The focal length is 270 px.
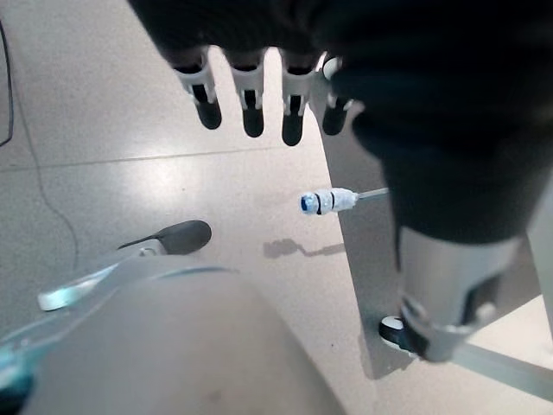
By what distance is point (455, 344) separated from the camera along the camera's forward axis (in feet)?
0.511

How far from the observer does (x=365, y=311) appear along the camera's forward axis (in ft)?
2.445

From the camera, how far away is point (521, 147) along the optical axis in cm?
6.9

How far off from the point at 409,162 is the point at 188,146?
0.651 meters

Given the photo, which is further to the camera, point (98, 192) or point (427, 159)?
point (98, 192)

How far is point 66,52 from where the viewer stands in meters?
0.579

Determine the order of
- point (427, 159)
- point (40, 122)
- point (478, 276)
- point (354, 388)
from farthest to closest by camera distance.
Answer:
point (354, 388), point (40, 122), point (478, 276), point (427, 159)

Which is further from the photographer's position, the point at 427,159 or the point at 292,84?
the point at 292,84

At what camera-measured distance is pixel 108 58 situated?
60.5cm

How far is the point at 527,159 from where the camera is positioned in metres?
0.072

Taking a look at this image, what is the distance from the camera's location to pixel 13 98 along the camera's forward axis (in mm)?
534

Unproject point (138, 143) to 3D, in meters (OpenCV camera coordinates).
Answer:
(-0.321, -0.178, 0.606)

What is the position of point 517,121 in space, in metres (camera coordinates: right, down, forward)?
(0.058, -0.025, 0.066)

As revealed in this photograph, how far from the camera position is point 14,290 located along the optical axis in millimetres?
492

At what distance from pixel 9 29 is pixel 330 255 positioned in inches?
34.49

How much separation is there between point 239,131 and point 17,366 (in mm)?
609

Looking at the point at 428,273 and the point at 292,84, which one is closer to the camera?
the point at 428,273

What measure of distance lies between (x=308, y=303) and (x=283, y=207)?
258 mm

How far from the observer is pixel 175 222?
613 millimetres

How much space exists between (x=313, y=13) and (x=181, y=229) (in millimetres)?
596

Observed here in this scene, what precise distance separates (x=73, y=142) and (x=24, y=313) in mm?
344

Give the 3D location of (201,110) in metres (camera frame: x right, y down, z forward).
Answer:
(-0.046, -0.065, 0.154)

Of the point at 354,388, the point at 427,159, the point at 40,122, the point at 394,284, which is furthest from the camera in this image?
the point at 394,284
